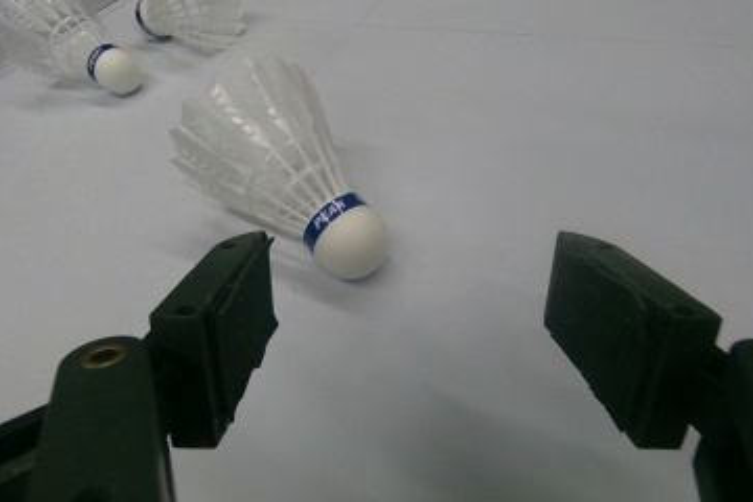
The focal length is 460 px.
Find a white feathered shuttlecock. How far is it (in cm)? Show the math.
Position in the image: (203, 21)
Endpoints: (139, 25), (243, 25)
Apparent size = 243 - 139 = 104 px
True size ≈ 7.0 cm
Depth = focal length * true size / apparent size = 460 * 7.0 / 104 = 31.0 cm
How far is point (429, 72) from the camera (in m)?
0.245
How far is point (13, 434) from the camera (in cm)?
5.9
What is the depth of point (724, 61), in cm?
21.3
